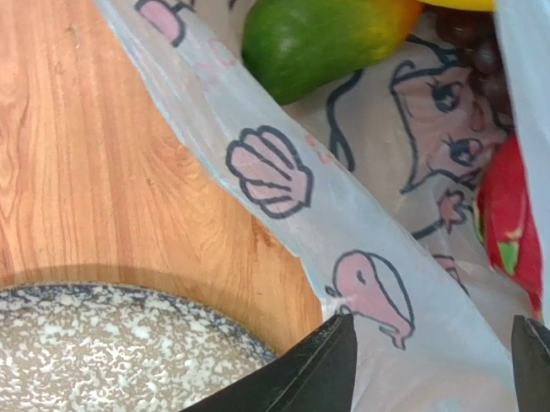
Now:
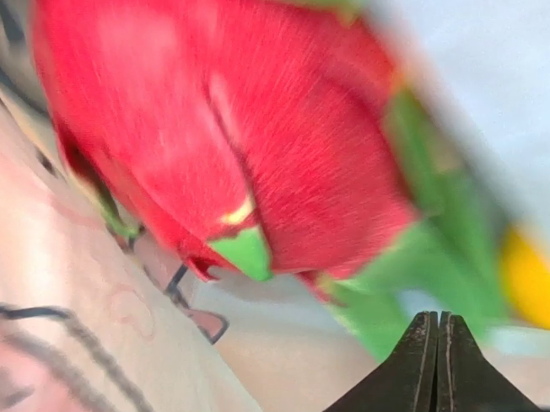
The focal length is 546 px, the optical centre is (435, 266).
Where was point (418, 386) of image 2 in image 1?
on the gripper
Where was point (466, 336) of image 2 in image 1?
on the gripper
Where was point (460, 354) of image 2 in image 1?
on the gripper
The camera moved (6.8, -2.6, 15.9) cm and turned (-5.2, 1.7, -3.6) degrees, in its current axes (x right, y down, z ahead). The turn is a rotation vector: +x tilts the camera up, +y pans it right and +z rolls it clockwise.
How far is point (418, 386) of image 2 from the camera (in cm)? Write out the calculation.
In image 1: it moves with the camera, so can't triangulate
Depth by eye ≈ 9.6 cm
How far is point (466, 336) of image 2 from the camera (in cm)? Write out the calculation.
In image 1: it moves with the camera, so can't triangulate
Depth by eye ≈ 12.7 cm
